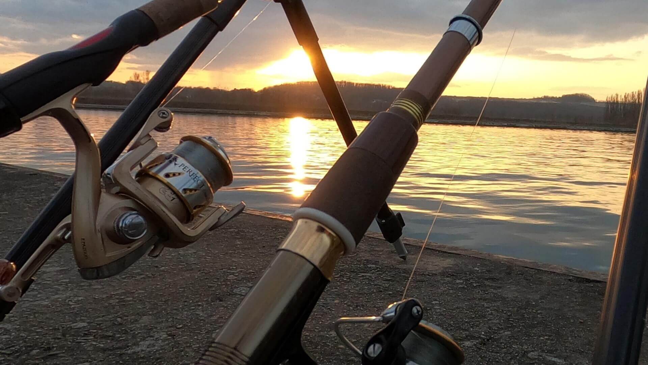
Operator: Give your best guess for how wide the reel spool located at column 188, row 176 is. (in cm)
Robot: Somewhere near 4.8 cm.
